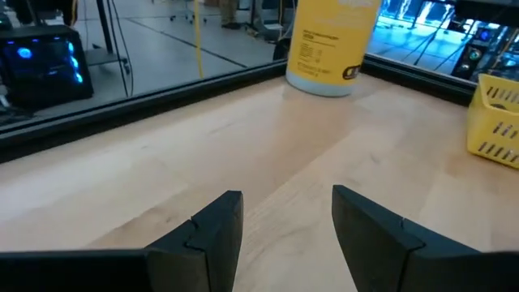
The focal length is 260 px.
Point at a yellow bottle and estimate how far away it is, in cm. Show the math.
Position in the image: (334, 45)
Opposite edges: (291, 38), (366, 50)
Size in pixels = √((366 − 291)² + (50 − 38)²) = 76 px
True size ≈ 10.4 cm
Depth = focal length × true size / size in pixels = 260 × 10.4 / 76 = 35.6 cm
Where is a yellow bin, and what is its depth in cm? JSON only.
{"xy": [493, 114], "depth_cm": 25.4}
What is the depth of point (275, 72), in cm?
41.7
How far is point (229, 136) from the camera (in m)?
0.263
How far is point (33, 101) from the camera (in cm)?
182.4
